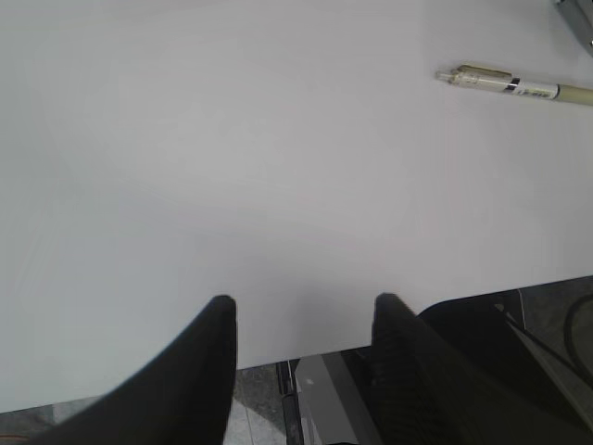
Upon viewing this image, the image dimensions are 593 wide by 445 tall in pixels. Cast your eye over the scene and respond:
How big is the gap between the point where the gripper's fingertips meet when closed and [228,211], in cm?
23.0

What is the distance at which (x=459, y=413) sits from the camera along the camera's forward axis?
0.068 m

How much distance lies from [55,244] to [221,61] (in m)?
0.180

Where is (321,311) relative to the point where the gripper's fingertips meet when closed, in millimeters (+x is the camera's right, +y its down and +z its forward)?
(17, 49, 231)

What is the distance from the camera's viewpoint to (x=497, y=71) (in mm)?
350

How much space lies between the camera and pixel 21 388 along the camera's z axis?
0.333 meters

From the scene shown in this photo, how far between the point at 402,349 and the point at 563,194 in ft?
1.104

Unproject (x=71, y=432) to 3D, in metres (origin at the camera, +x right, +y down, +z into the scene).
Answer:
(-0.031, 0.031, 0.063)

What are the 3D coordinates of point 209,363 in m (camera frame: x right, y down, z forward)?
(-0.017, 0.031, 0.090)

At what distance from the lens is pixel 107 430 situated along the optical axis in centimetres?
6.4

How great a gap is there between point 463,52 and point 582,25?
0.095 metres

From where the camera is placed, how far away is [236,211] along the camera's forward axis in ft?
1.126

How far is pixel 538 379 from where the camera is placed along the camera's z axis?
70.5cm

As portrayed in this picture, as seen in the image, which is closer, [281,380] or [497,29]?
[497,29]

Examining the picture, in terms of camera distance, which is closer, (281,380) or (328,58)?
(328,58)

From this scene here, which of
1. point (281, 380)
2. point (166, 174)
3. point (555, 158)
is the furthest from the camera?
point (281, 380)

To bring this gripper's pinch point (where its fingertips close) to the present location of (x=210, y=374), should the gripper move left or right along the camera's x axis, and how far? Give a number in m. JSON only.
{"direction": "left", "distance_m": 0.019}

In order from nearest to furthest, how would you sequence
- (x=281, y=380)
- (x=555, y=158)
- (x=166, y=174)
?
(x=166, y=174)
(x=555, y=158)
(x=281, y=380)

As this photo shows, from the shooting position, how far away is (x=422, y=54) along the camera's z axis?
353 millimetres

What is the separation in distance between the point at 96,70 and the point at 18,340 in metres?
0.203

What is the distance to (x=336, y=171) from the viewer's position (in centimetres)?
35.0

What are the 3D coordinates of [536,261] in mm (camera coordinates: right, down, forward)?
(190, 43, 367)

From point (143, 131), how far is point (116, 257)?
0.310 ft

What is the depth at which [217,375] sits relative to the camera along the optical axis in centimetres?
9.7

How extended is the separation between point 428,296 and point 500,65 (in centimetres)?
18.9

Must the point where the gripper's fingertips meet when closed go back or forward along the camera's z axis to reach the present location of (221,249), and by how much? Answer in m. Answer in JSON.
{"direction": "forward", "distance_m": 0.223}

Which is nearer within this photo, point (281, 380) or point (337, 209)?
point (337, 209)
